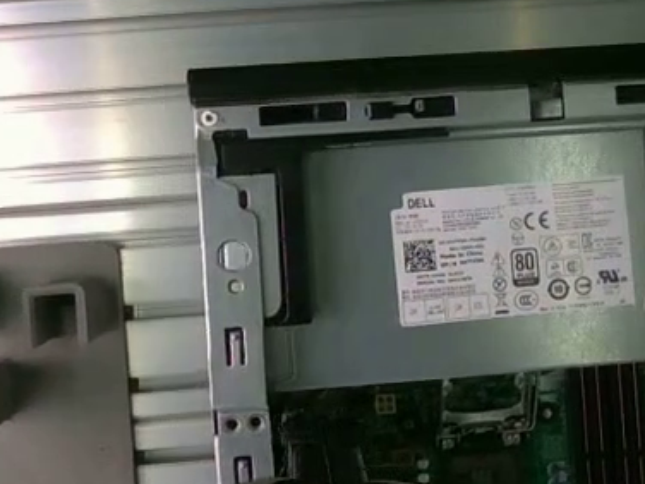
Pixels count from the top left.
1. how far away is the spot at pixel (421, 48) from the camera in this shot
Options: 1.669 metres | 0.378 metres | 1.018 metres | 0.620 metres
0.378 metres
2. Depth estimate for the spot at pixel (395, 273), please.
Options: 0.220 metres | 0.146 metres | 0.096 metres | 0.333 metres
0.220 metres
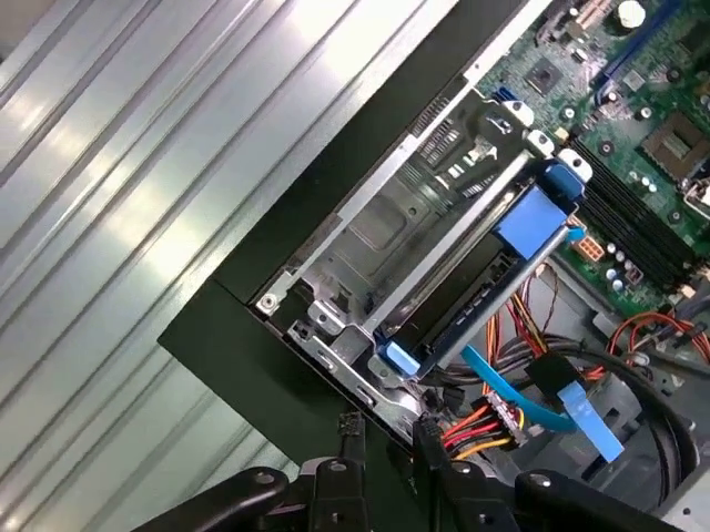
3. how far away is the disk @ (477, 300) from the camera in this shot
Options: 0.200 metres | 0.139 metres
0.200 metres
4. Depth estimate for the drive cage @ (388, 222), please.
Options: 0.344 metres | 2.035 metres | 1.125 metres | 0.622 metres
0.344 metres
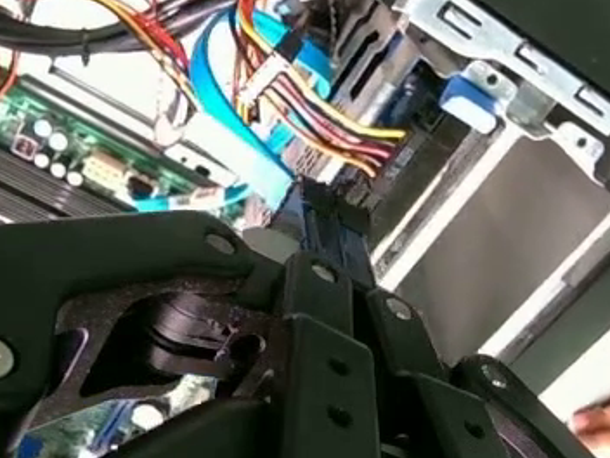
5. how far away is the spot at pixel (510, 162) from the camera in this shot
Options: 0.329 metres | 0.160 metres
0.329 metres
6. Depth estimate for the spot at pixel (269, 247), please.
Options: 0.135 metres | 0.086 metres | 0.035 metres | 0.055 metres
0.135 metres
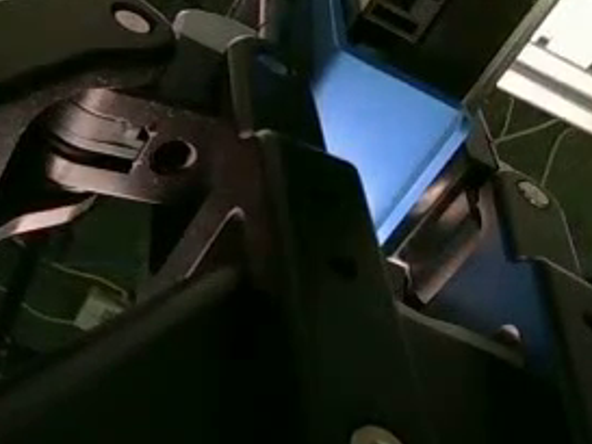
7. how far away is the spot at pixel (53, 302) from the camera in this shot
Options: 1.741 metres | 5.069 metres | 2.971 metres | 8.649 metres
1.741 metres
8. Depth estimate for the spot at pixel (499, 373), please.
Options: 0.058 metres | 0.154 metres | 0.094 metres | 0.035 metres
0.094 metres
